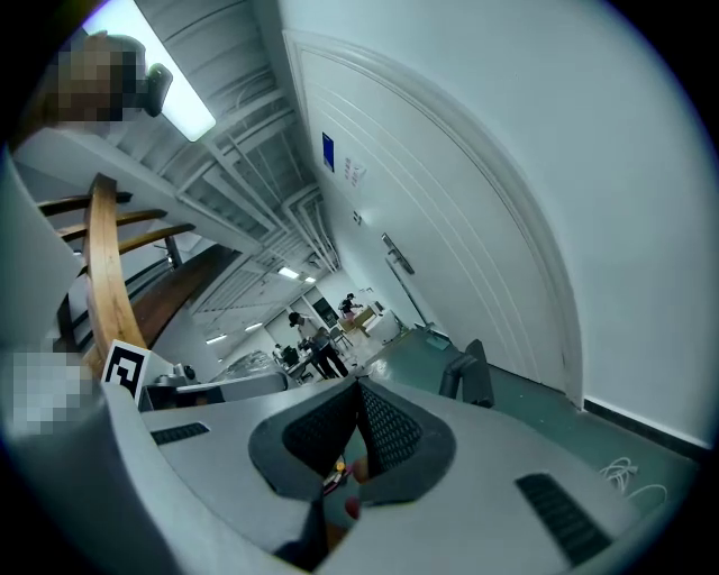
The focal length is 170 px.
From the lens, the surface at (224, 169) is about 3.2 ft away.
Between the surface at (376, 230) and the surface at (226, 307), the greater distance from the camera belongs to the surface at (226, 307).
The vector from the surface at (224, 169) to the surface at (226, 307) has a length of 10.7 ft.
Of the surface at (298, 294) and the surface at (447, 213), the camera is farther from the surface at (298, 294).
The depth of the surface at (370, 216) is 3.8 ft.
